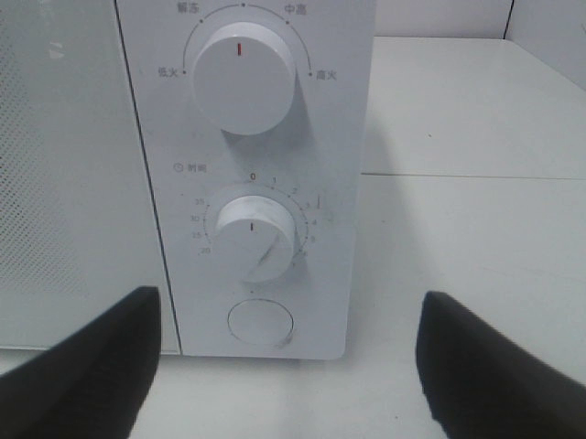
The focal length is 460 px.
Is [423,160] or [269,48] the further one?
[423,160]

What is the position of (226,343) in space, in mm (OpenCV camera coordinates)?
(-37, 79, 256)

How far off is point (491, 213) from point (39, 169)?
360 millimetres

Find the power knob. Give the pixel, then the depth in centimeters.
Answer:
(242,78), 16.0 centimeters

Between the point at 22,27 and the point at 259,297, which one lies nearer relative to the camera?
the point at 22,27

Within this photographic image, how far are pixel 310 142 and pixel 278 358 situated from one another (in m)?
0.15

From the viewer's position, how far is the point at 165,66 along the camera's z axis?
176mm

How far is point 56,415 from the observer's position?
70 millimetres

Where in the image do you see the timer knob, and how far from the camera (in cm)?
[255,236], 19.6 cm

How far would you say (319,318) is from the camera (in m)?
0.24

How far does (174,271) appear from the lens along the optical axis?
0.753 feet

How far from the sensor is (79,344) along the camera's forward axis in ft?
0.29

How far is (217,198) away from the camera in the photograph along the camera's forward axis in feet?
0.68

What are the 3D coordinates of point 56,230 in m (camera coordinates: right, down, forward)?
(-0.113, 0.014, 0.219)

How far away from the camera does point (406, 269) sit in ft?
1.15

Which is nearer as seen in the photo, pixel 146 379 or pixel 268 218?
pixel 146 379

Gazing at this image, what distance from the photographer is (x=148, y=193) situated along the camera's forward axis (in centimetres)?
20.6

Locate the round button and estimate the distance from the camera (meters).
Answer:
(262,323), 0.247 meters

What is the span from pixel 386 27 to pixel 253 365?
78.9 cm

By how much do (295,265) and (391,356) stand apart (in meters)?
0.10
